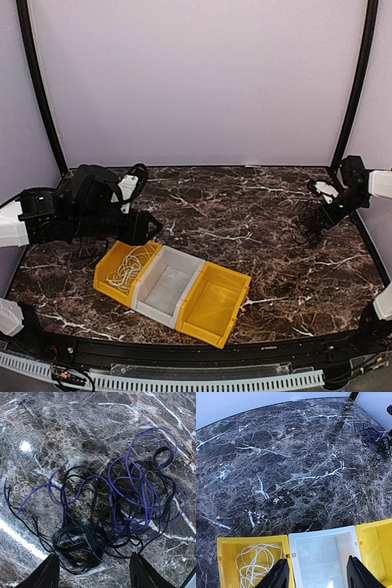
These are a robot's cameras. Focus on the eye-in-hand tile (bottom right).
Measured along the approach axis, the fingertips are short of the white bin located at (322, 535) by 11 cm.
